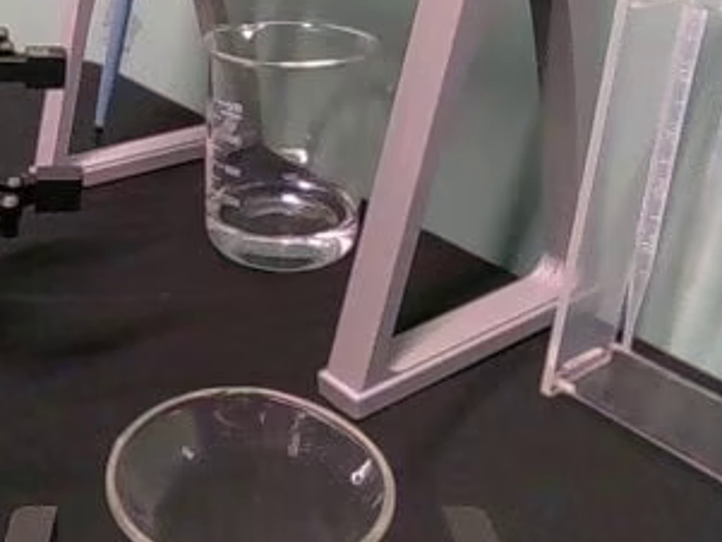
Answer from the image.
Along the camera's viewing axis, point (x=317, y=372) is 0.432 m out.
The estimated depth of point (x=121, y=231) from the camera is 0.541 m.
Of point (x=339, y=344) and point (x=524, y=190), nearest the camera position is point (x=339, y=344).
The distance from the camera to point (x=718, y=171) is 0.423 m.
